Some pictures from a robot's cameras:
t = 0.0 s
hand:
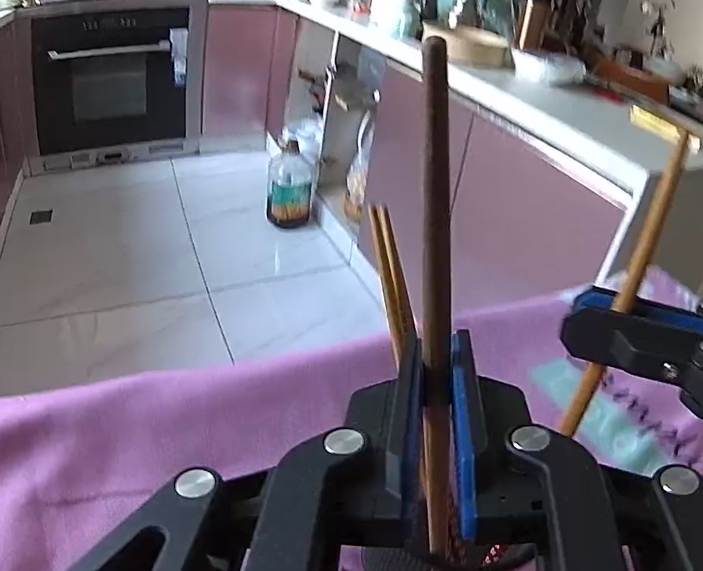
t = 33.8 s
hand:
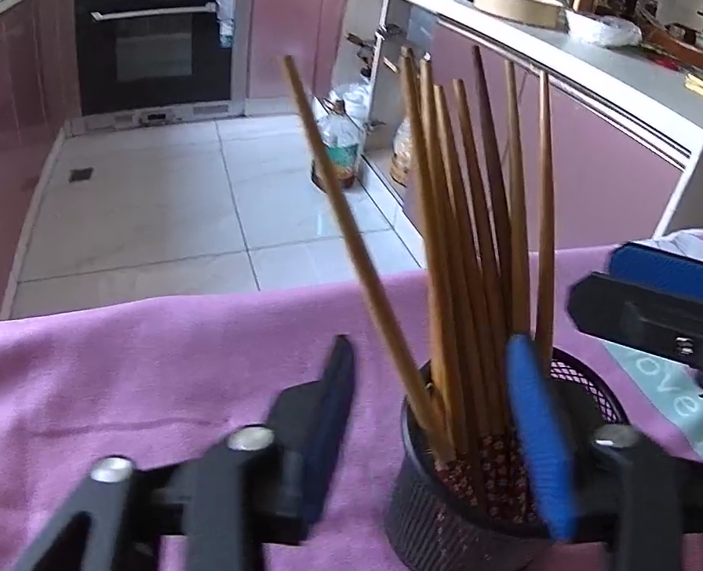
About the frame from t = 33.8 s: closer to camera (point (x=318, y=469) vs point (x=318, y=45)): Point (x=318, y=469).
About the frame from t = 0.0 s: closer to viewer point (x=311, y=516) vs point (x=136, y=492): Point (x=311, y=516).
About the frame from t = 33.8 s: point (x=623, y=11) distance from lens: 208.9 centimetres.
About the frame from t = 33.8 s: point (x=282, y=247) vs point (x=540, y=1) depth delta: 67.4 centimetres.
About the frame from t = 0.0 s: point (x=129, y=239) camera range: 168.7 centimetres.
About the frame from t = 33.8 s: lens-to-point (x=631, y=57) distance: 85.6 centimetres.
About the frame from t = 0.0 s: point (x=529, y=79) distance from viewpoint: 97.0 centimetres.
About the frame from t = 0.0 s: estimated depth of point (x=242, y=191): 204.0 centimetres.
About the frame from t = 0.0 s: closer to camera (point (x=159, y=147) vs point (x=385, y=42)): Point (x=385, y=42).
